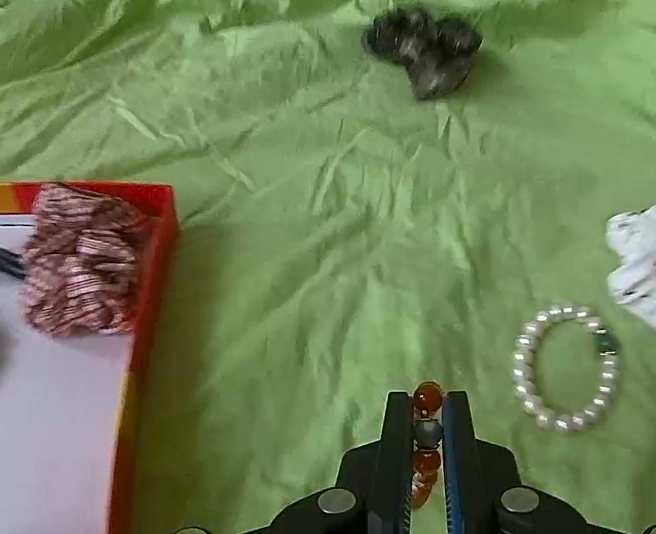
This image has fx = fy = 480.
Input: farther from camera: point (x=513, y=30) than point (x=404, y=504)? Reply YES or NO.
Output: YES
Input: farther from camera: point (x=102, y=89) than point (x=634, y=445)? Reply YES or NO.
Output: YES
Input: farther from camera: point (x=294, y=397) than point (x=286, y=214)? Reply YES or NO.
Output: NO
